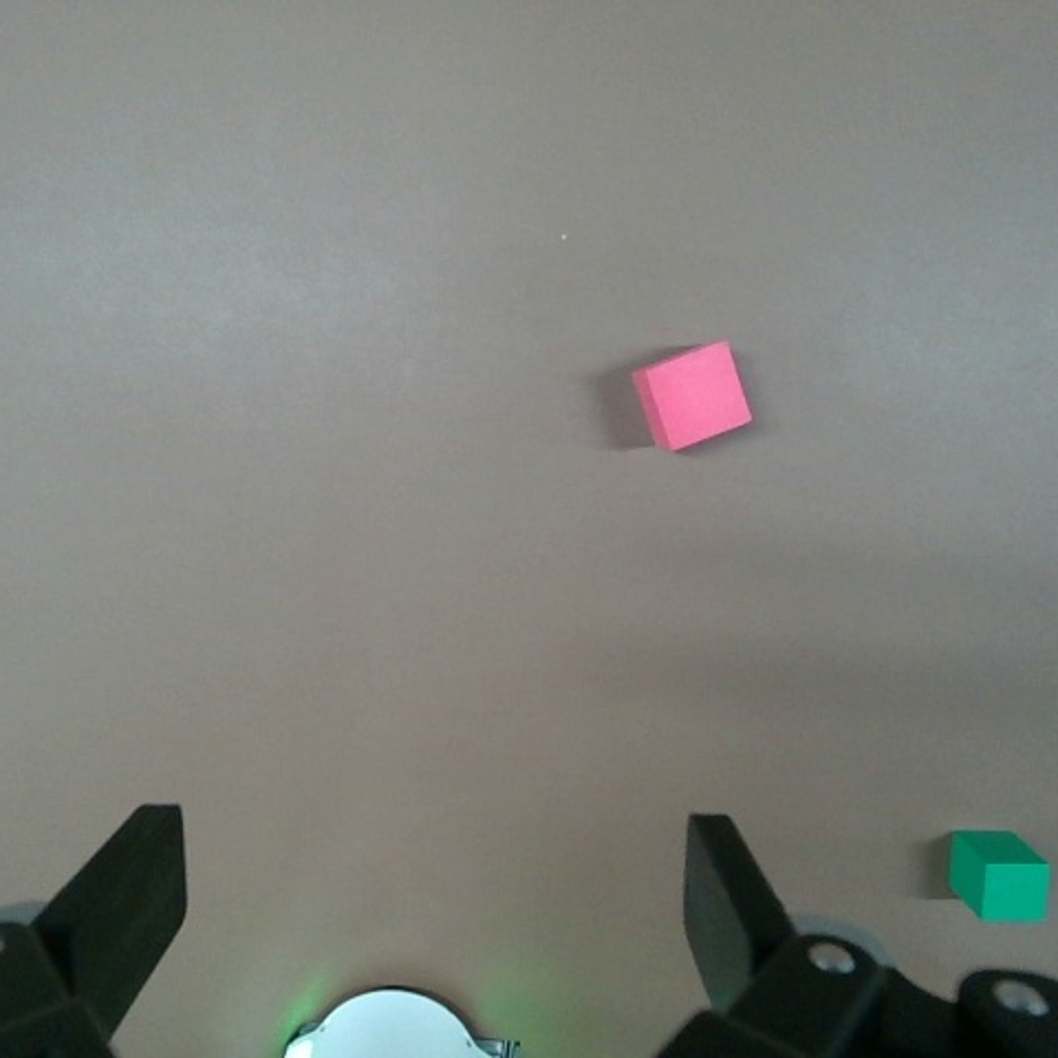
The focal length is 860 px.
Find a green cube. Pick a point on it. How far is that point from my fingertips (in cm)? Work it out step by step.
Where the fingertips would meet: at (436, 861), depth ≈ 16.4 cm
Green cube: at (999, 876), depth ≈ 65.8 cm
Ahead = object depth - fingertip depth = 65.8 - 16.4 = 49.4 cm
Right of the fingertips ≈ 40.7 cm
Down from the fingertips ≈ 20.0 cm
Total distance = √(ahead² + right² + down²) = √(49.4² + 40.7² + 20.0²) = 67.1 cm
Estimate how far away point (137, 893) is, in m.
0.131
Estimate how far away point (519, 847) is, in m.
0.711
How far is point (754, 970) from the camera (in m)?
0.114
